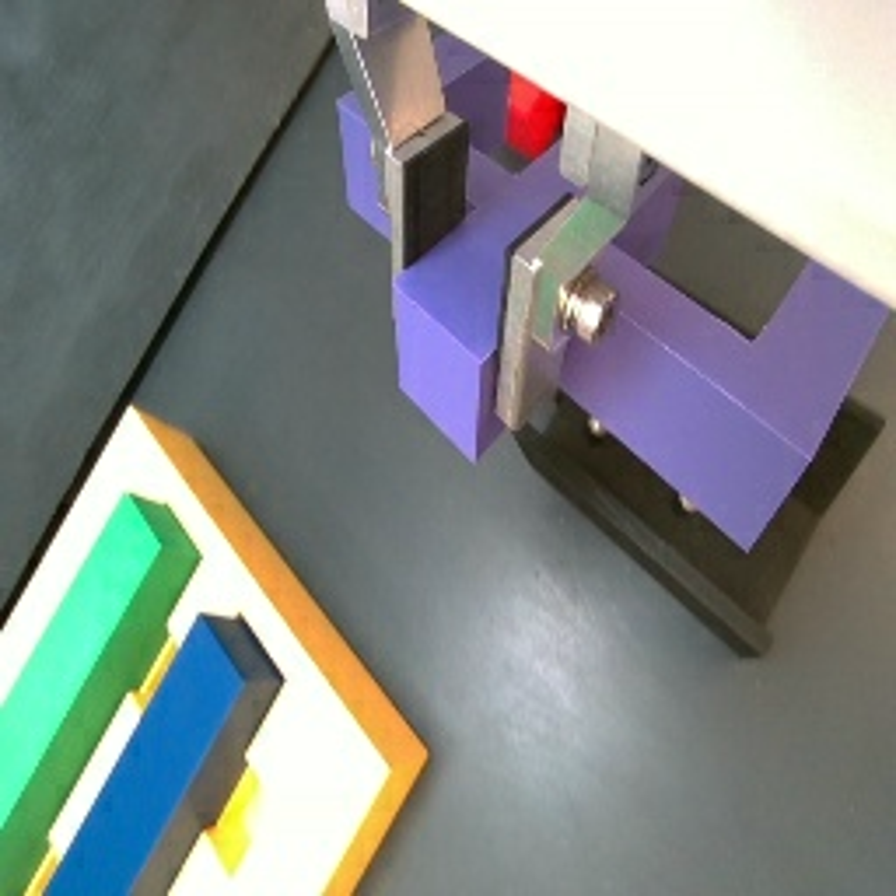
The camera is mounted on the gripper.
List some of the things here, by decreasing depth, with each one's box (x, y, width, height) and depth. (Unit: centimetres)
- red plastic part: [508, 74, 59, 84]; 31.0 cm
- yellow block: [133, 637, 45, 73]; 29.8 cm
- yellow block: [206, 766, 53, 109]; 26.7 cm
- green block: [0, 497, 200, 399]; 26.6 cm
- black plastic part: [518, 399, 368, 259]; 24.5 cm
- blue block: [49, 616, 235, 280]; 23.7 cm

